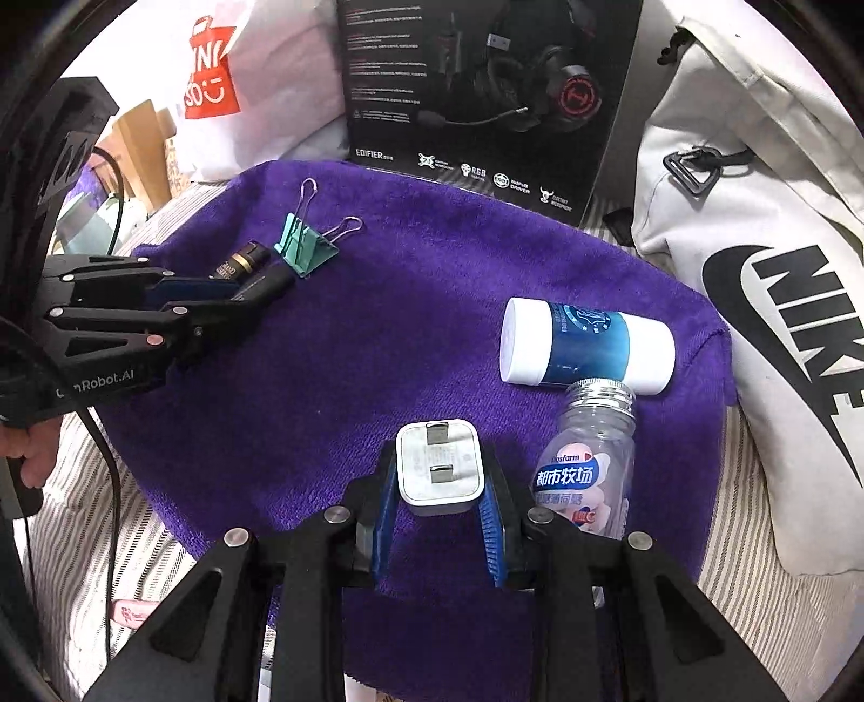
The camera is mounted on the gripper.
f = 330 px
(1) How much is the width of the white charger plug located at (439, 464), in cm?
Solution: Approximately 2.7 centimeters
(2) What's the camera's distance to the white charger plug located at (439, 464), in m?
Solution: Approximately 0.101 meters
